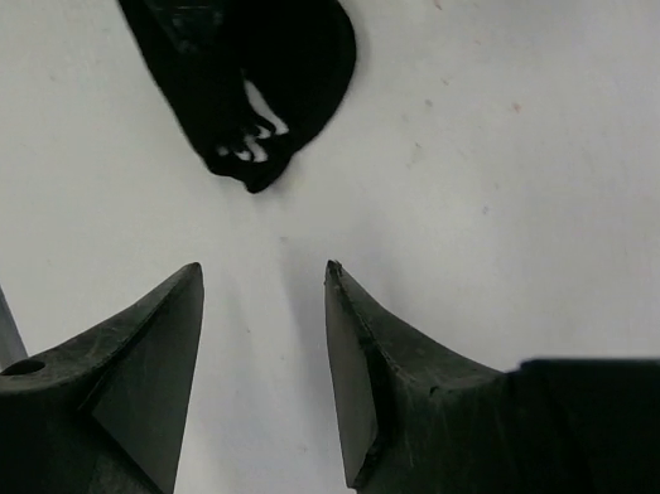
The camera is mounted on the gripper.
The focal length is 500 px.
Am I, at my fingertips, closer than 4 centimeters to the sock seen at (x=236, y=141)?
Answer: No
